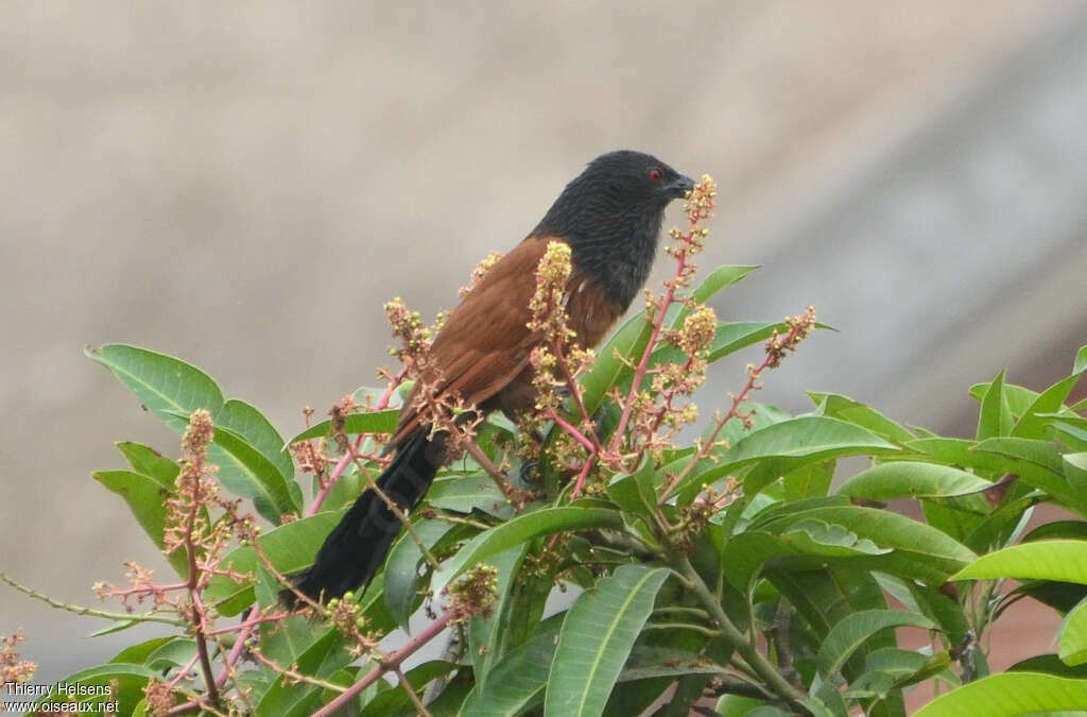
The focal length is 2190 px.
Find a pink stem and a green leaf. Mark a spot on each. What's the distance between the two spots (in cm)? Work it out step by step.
Pink stem: pixel (646, 354), depth ≈ 121.6 cm
Green leaf: pixel (885, 532), depth ≈ 117.2 cm
Offset in the image plane ≈ 15.7 cm
Depth offset = 121.6 - 117.2 = 4.4 cm
Total distance = sqrt(offset in the image plane^2 + depth offset^2) = sqrt(15.7^2 + 4.4^2) = 16.3 cm
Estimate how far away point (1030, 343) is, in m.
1.351
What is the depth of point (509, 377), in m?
1.628
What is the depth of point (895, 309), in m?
1.475
